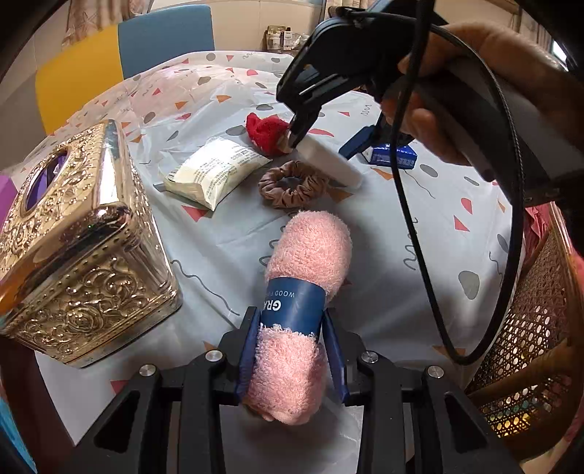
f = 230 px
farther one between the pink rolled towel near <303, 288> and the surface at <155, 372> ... pink rolled towel near <303, 288>
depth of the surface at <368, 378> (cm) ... 7
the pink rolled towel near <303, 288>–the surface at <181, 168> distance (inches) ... 7
